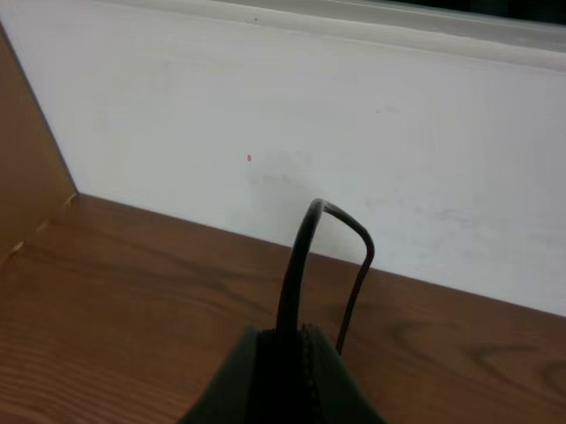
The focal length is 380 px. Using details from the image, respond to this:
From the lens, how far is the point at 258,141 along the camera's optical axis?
52.7 centimetres

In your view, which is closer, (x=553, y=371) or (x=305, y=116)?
(x=305, y=116)

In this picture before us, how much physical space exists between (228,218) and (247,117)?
0.208 m

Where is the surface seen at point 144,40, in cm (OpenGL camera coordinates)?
(-17.2, 21.3, -47.4)

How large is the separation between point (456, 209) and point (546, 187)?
0.102m

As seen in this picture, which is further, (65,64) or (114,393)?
(65,64)

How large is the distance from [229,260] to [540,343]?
1.576ft

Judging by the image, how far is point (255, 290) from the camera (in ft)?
1.947

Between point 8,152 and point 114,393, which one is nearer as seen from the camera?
point 114,393

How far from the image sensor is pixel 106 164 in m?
0.652

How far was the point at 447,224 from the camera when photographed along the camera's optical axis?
0.524 meters

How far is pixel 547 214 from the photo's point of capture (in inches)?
18.42

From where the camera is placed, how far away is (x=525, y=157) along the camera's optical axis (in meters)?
0.429

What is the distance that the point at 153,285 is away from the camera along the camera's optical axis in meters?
0.592

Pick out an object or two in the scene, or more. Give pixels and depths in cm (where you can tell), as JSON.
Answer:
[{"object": "thin black cable", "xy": [305, 252]}, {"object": "white wall", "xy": [376, 141], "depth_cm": 47.3}]

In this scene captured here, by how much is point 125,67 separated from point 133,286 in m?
0.319

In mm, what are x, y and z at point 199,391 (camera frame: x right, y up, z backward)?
(-105, -228, -483)

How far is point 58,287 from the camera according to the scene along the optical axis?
1.913 feet
